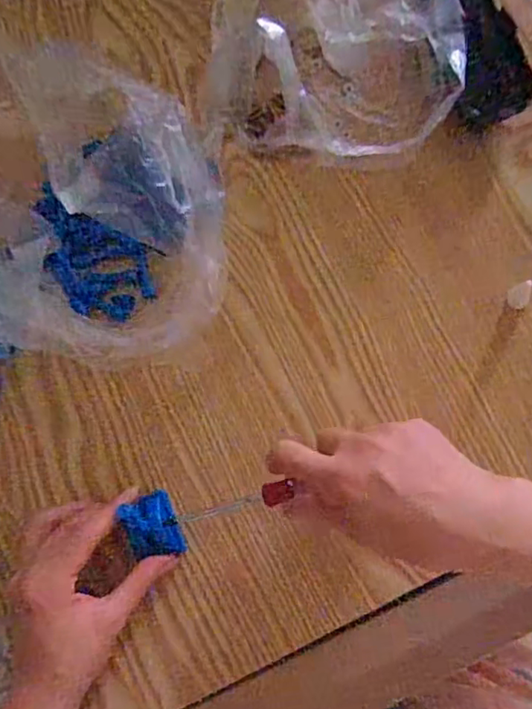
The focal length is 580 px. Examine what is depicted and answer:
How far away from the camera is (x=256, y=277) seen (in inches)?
16.41

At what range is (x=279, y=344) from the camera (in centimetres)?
40.8

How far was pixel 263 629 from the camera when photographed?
37.6 centimetres

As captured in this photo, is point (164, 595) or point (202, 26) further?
point (202, 26)

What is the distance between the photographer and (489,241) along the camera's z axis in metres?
0.405

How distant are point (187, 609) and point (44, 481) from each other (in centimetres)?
13.4

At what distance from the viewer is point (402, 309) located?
401 millimetres

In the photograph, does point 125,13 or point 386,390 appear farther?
point 125,13

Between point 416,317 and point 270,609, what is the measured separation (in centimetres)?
22.2

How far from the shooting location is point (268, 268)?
41.9 cm

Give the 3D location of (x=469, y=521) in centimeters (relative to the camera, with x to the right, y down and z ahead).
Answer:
(10.5, 8.6, 28.6)

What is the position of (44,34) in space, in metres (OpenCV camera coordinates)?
(-0.159, -0.230, 0.470)

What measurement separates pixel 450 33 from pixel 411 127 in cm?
5.8

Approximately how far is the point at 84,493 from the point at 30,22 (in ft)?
1.145

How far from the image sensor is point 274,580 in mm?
380

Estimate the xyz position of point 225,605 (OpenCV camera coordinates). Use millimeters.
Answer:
(-28, 169, 381)

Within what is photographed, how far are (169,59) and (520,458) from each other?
0.382 m

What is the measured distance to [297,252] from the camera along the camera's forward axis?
42.0 centimetres

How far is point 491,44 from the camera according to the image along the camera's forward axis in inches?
16.14

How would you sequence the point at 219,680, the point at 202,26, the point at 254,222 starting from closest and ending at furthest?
the point at 219,680 < the point at 254,222 < the point at 202,26

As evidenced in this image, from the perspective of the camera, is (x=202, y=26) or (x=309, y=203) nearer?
(x=309, y=203)

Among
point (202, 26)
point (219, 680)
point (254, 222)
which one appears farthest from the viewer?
point (202, 26)

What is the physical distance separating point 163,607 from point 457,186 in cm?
35.4
